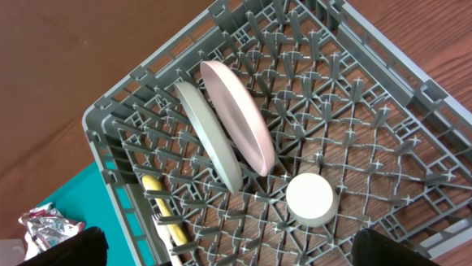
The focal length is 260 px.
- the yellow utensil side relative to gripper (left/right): left
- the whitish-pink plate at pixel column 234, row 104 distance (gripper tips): 0.225 metres
